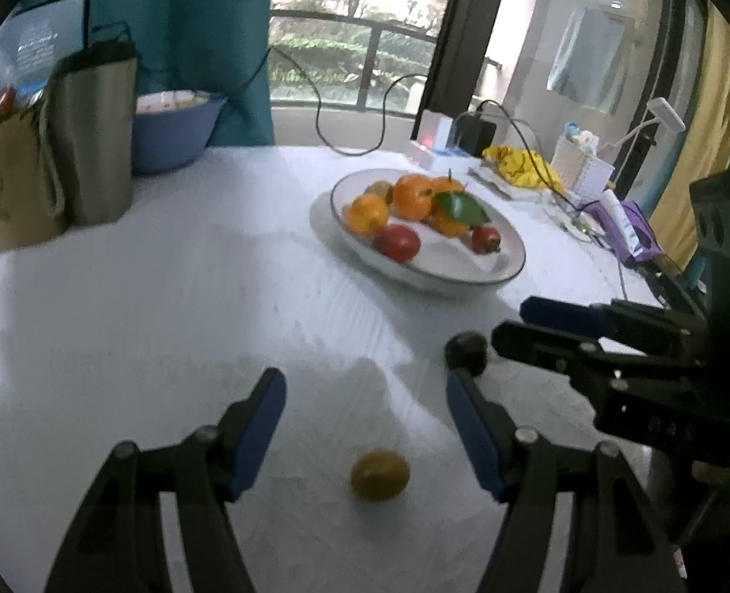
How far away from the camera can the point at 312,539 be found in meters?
0.094

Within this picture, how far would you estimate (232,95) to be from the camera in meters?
0.275

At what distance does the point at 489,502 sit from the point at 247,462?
0.390 ft

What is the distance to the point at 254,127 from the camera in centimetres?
33.5

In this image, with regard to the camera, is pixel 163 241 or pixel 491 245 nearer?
pixel 163 241

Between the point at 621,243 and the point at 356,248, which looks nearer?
the point at 356,248

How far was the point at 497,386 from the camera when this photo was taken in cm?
16.8

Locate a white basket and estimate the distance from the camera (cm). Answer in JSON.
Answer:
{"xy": [581, 173], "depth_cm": 40.1}

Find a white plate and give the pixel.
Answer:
(507, 270)

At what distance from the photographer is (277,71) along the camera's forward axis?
1.323m

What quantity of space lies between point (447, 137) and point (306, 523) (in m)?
0.465

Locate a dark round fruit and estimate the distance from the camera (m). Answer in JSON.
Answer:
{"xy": [466, 348], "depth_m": 0.160}

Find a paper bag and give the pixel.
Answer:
(3, 187)

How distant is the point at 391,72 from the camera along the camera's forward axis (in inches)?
59.46

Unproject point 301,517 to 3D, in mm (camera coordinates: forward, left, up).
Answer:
(100, 27, -92)

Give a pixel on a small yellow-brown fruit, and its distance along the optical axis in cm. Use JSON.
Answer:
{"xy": [380, 474], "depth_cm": 10.5}

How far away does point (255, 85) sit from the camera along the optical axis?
27.8 centimetres

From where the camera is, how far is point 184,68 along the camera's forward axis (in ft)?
0.758

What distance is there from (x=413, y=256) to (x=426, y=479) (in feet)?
0.488

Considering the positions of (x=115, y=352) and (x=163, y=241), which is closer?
(x=115, y=352)

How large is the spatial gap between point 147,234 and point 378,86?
6.181ft

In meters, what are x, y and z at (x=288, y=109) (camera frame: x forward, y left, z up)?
(1.423, 0.425, 1.045)
